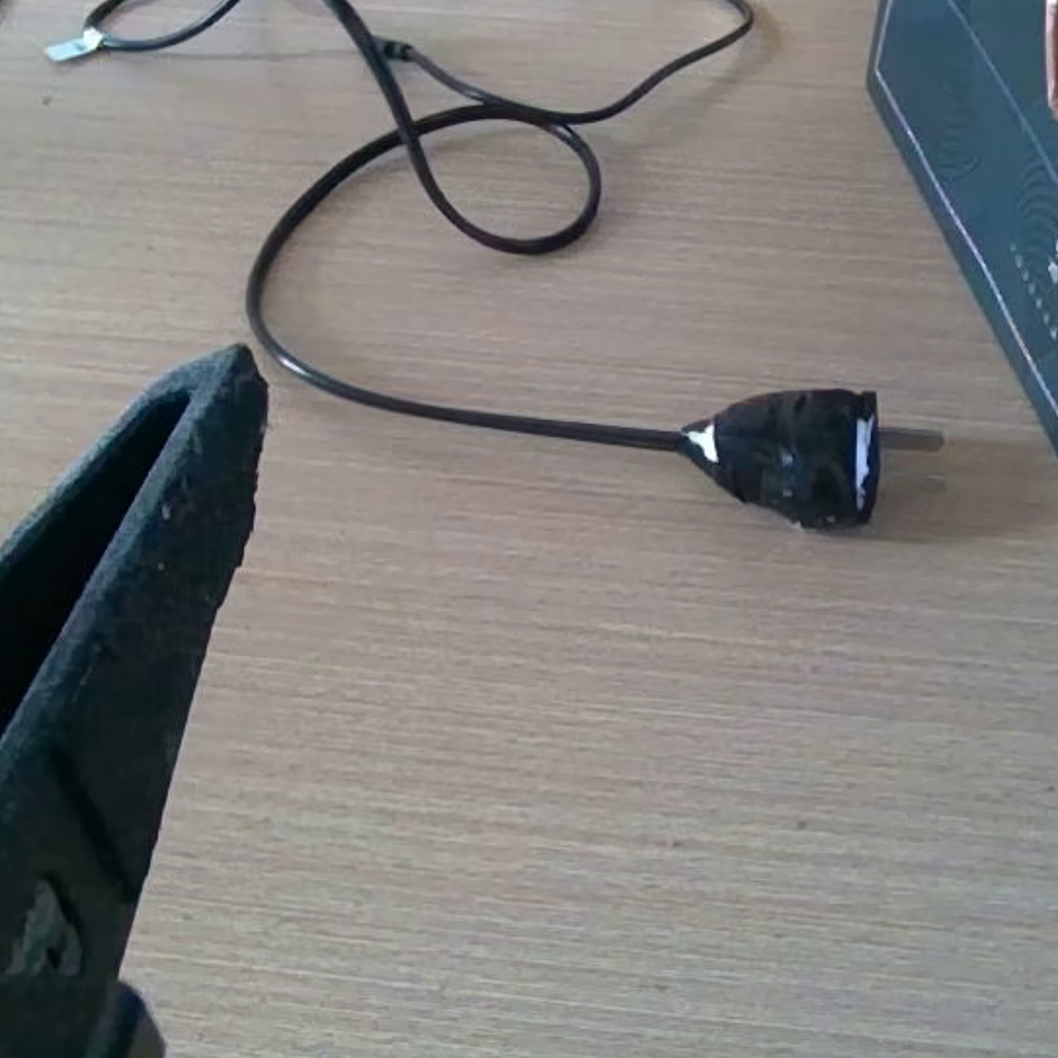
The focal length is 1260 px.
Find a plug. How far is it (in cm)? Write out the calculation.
Position in the image: (785, 447)
Edge pixels: (812, 391), (812, 528)
Apparent span = 528 − 391 = 137 px
Real span ≈ 3.1 cm
Depth = focal length × real span / apparent span = 1260 × 3.1 / 137 = 28.5 cm
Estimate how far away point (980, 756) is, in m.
0.251
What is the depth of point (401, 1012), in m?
0.218
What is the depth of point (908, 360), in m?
0.328
